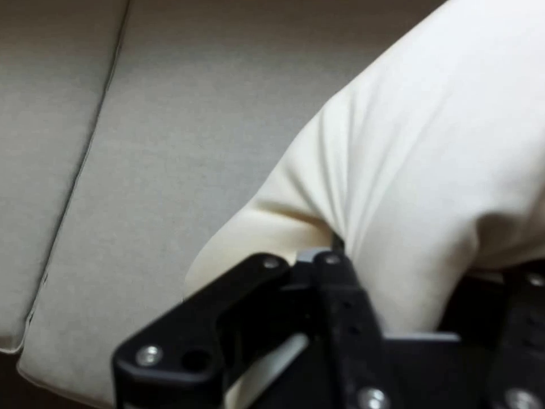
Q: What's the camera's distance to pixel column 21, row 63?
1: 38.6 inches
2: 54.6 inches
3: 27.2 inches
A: 3
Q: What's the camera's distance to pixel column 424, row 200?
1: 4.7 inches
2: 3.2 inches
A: 1
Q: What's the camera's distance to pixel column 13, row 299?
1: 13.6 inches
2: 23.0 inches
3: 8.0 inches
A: 2
